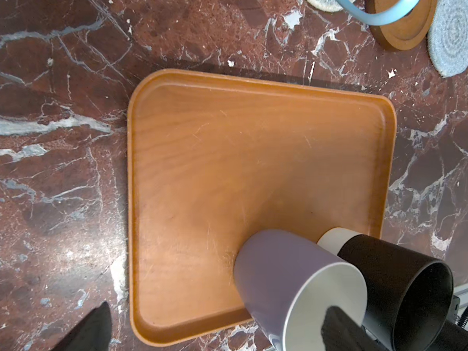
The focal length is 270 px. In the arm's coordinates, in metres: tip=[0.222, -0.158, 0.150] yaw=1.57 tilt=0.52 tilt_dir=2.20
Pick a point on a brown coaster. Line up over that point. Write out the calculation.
Brown coaster: pixel (399, 35)
Going straight down, the gripper lands at: (141, 210)
Offset right in the image ≈ 0.293 m
Offset up in the image ≈ 0.160 m
Image right, in the arm's axes = (cos(yaw), sin(yaw)) = (cos(1.57), sin(1.57)) = (0.001, 1.000)
Image up, in the arm's axes = (-sin(yaw), cos(yaw)) = (-1.000, 0.001)
Move = offset right · image right + offset up · image up = 0.293 · (0.001, 1.000) + 0.160 · (-1.000, 0.001) = (-0.160, 0.293) m
New position = tip + move = (0.222, -0.158) + (-0.160, 0.293) = (0.062, 0.135) m
Length of the move = √((-0.160)² + 0.293²) = 0.334 m
Lined up before moving (within 0.02 m)? 0.334 ≥ 0.02, so no
